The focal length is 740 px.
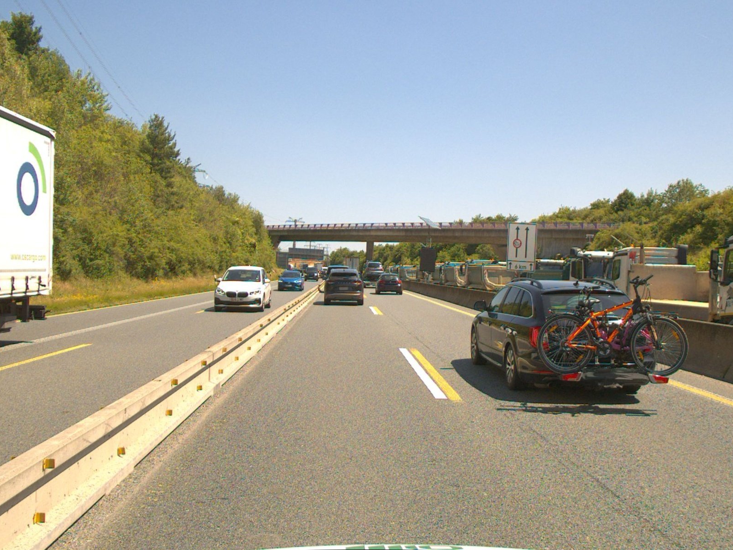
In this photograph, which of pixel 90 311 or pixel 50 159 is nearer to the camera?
pixel 50 159

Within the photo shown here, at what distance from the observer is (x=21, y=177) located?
13.3 metres

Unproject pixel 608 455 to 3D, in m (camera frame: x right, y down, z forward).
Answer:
(2.07, 1.47, 6.35)

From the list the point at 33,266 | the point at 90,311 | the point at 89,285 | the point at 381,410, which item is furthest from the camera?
the point at 89,285

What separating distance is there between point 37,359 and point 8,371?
1.24 metres

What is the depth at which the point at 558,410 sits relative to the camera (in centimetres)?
835

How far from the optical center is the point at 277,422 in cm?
747

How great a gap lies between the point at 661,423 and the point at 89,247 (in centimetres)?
3395

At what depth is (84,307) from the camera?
88.4ft

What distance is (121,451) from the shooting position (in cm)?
535

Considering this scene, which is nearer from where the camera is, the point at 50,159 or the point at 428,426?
the point at 428,426

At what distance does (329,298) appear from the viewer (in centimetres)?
3345

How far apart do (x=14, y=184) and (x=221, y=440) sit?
8.38 metres

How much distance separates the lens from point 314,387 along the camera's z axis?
9.65 m

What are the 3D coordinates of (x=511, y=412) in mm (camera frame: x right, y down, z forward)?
(1605, 1443, 8175)

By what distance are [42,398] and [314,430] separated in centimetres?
357

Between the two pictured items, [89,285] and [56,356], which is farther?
[89,285]

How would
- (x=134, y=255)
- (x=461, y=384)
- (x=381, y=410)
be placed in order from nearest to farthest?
(x=381, y=410) < (x=461, y=384) < (x=134, y=255)

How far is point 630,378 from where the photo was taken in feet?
26.5

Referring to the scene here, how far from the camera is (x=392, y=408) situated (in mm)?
8362

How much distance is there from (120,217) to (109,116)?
20.3m

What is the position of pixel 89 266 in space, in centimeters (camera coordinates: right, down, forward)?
(-1399, -42, 3737)

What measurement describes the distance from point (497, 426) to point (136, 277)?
137 ft
